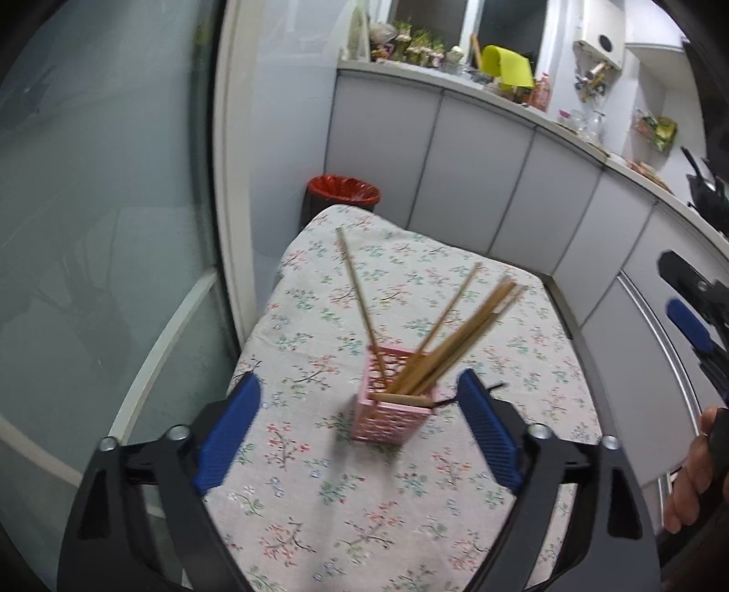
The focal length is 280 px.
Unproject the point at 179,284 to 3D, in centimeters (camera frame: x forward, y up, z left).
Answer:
(23.5, 1.6, 17.6)

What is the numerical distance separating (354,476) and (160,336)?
24.7 centimetres

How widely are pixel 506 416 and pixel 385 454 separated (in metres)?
0.258

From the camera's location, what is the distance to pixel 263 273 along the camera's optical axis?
742mm

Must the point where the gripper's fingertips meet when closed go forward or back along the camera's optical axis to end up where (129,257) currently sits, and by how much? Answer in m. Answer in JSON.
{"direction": "forward", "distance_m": 0.026}

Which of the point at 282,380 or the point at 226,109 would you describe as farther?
the point at 282,380

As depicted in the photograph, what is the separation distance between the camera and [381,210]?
115.9 cm

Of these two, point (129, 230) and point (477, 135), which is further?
point (477, 135)

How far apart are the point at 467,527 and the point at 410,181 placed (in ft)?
3.666

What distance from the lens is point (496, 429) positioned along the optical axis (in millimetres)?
76

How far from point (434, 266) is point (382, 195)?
2.083 ft

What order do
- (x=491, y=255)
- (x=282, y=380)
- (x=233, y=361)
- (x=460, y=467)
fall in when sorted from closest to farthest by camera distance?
(x=460, y=467), (x=282, y=380), (x=233, y=361), (x=491, y=255)

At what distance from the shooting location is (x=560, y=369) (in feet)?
1.411

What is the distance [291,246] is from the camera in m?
0.506

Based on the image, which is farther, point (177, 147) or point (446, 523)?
point (446, 523)

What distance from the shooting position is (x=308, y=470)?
0.869 ft

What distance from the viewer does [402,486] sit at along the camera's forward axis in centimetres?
26.5

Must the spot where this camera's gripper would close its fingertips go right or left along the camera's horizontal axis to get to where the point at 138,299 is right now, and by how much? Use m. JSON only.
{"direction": "left", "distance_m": 0.178}

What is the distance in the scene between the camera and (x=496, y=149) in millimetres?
891

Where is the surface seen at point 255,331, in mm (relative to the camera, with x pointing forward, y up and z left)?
(380, -43, 148)

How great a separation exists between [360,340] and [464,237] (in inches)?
37.53

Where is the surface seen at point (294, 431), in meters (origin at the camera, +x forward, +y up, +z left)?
(0.297, -0.152, 0.076)

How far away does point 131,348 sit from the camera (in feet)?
0.552

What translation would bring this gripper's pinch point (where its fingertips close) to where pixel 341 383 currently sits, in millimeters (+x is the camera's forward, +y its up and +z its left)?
(231, -74, 24)

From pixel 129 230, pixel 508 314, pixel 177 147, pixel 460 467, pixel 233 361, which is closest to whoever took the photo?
pixel 129 230

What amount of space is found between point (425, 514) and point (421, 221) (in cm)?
110.9

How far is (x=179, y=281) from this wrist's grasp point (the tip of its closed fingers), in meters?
0.210
